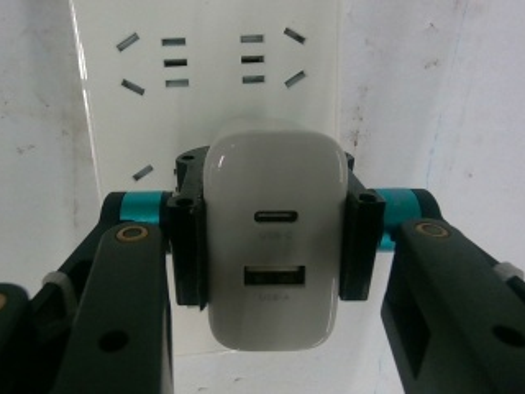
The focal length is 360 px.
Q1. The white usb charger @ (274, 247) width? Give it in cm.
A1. 2.9 cm.

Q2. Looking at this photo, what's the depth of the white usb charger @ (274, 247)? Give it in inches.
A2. 3.1 in.

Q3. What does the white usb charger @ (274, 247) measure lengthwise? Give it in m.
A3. 0.052 m.

